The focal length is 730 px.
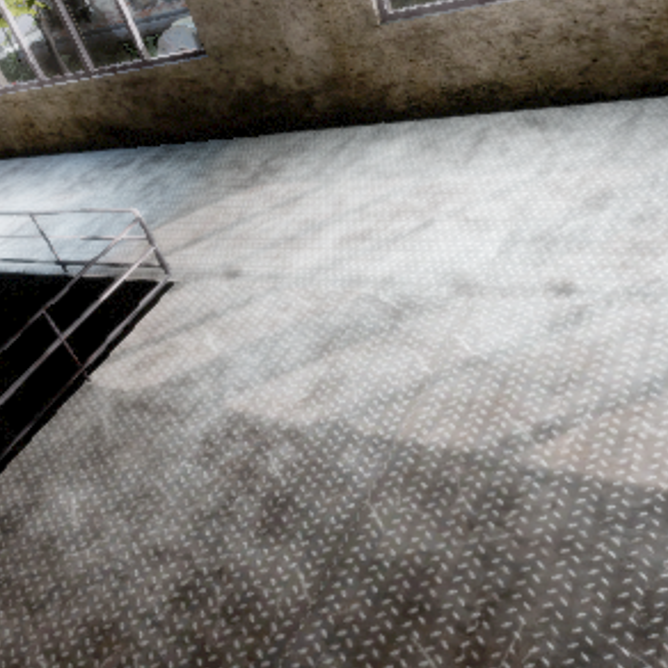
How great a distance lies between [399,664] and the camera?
117 inches

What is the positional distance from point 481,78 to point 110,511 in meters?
4.63

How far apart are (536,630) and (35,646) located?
2.36 metres

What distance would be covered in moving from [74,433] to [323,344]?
176cm

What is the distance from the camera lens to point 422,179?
19.6ft

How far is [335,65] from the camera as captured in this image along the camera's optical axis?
684cm

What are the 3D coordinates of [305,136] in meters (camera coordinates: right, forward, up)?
(-0.31, 7.41, 2.01)

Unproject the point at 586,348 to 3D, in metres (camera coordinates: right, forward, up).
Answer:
(1.32, 4.00, -0.08)

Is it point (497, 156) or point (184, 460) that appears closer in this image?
point (184, 460)

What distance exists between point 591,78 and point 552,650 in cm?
462

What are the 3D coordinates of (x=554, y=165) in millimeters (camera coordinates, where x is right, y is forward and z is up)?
(1597, 5524, 1236)

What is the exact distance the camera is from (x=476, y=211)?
536cm

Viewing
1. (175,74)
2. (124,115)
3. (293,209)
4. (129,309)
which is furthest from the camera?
(129,309)

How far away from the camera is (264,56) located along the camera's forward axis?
710 centimetres

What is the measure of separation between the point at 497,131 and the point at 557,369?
294 cm

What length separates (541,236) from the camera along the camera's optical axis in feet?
16.1

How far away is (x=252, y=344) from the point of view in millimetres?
4916

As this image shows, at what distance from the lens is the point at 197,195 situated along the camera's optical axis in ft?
23.3

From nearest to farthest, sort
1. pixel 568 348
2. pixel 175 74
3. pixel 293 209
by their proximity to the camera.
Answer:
pixel 568 348 < pixel 293 209 < pixel 175 74

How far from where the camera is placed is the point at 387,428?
3.96m

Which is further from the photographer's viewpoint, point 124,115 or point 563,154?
point 124,115

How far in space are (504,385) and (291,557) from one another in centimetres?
143
